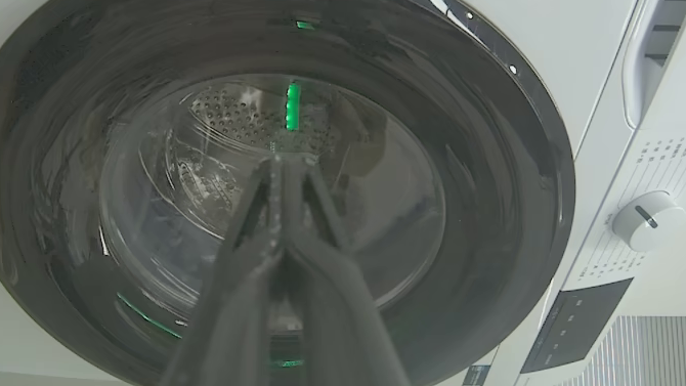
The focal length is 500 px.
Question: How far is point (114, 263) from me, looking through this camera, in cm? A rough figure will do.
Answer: 46 centimetres

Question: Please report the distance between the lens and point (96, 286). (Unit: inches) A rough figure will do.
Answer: 18 inches

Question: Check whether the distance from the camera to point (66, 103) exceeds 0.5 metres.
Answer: nope

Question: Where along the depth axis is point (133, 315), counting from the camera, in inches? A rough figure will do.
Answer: 19 inches

